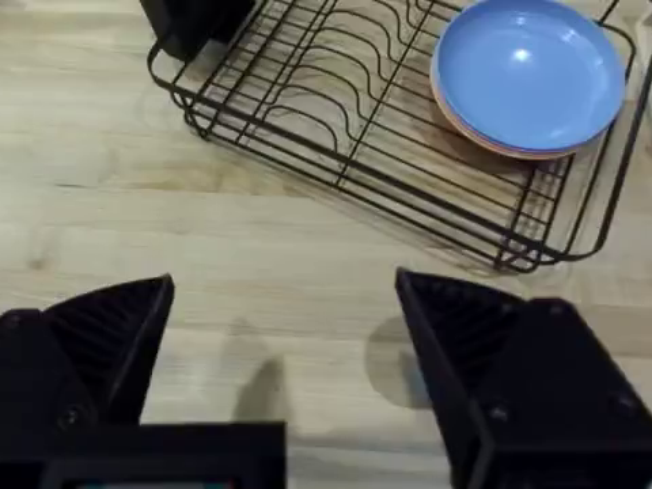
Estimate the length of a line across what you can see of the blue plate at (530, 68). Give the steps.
Physical span ~ 18.2 cm
Opposite edges: (431, 80), (625, 80)
Apparent span = 625 - 431 = 194 px
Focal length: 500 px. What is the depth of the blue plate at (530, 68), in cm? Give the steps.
Distance = focal length * physical span / apparent span = 500 * 18.2 / 194 = 46.9 cm
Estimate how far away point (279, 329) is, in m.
0.440
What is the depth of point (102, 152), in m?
0.511
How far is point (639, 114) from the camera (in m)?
0.418
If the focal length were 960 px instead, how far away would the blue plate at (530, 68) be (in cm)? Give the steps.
Distance = focal length * physical span / apparent span = 960 * 18.2 / 194 = 90.1 cm
